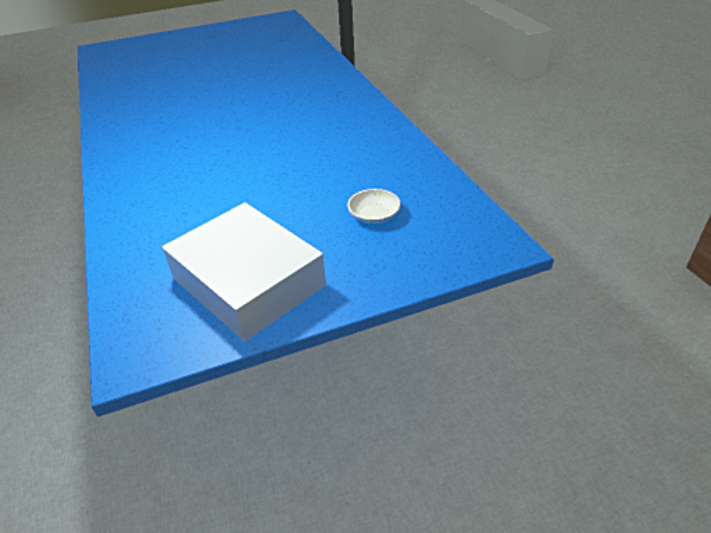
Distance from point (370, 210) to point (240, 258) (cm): 34
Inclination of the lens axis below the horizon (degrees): 42
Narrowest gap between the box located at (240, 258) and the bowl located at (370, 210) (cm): 16
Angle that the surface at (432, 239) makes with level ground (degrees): 0
